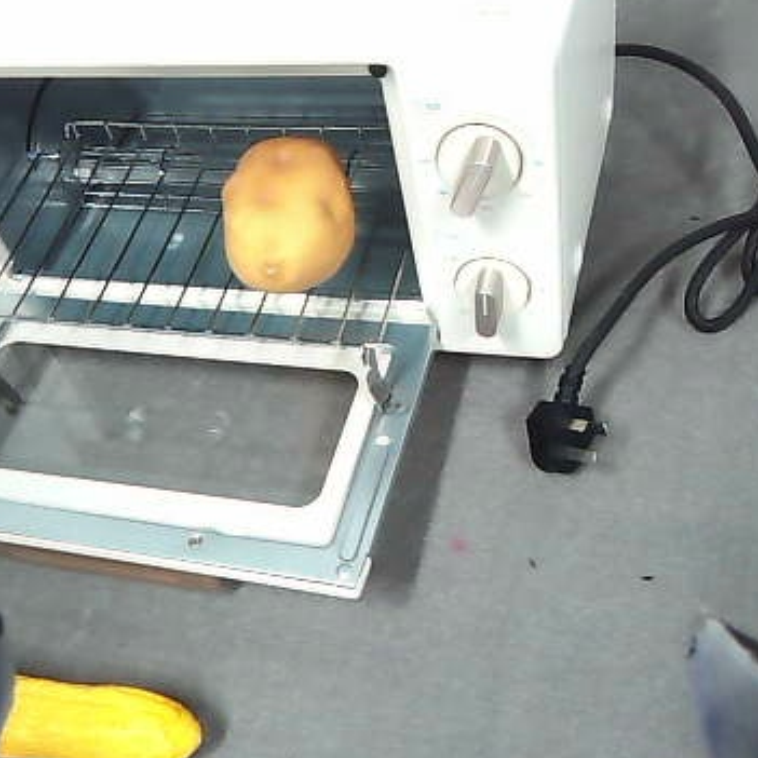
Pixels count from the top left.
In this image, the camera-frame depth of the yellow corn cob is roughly 424 millimeters.
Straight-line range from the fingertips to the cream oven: 318 millimeters.
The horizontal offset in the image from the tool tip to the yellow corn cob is 112 millimeters to the left.
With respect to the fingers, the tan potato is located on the left.
